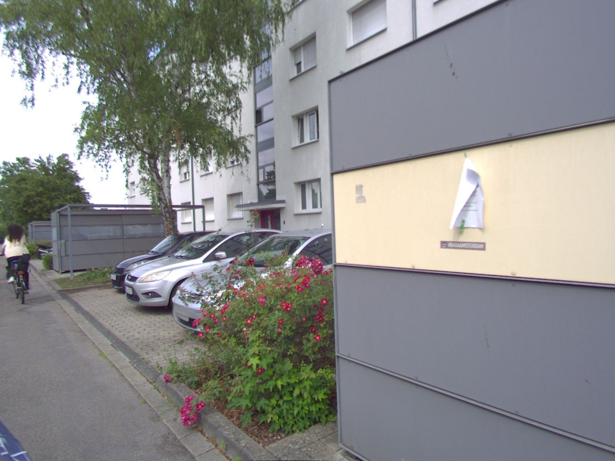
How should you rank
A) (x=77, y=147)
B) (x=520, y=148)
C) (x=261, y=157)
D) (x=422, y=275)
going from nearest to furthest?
(x=520, y=148)
(x=422, y=275)
(x=77, y=147)
(x=261, y=157)

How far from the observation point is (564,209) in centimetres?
145

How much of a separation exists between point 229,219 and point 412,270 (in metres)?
17.4

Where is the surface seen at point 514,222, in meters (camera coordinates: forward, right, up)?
(1.54, 0.81, 0.03)

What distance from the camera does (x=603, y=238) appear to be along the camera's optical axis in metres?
1.35

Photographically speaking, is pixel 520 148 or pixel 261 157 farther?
pixel 261 157

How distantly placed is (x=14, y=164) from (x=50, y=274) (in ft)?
162

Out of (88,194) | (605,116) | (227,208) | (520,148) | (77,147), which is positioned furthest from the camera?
(88,194)

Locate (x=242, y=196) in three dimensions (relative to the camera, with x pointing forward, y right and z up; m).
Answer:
(19.40, -3.34, 1.68)

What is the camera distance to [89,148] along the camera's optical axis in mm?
8597

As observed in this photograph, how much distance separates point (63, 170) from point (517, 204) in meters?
37.0

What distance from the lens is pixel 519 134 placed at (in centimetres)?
158

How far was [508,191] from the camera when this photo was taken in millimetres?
1539

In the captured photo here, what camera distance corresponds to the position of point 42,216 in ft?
93.9

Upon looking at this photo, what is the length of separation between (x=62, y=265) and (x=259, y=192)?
878 centimetres

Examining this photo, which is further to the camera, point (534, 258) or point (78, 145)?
point (78, 145)

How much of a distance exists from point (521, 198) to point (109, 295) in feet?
32.0

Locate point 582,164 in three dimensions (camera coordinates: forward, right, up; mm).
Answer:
(1415, 980, 230)

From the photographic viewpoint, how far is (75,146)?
848 cm

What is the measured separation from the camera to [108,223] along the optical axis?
14.8 meters

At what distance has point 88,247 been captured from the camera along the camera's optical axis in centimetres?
1439

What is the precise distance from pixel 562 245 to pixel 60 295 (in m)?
10.7

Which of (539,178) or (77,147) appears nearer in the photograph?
(539,178)
